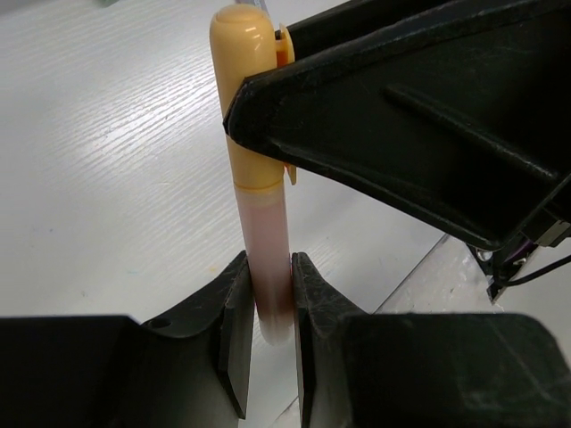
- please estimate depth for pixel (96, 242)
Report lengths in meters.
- Estimated at 0.267 meters.
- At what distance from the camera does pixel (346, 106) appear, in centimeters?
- It's roughly 8.1 centimeters from the lens.
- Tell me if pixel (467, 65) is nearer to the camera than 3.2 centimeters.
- No
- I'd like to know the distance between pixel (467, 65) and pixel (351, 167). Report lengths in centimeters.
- The distance is about 3.4 centimeters.
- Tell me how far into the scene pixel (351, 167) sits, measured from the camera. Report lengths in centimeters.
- I'd estimate 9.0 centimeters.
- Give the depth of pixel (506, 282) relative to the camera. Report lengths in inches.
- Around 17.2 inches.
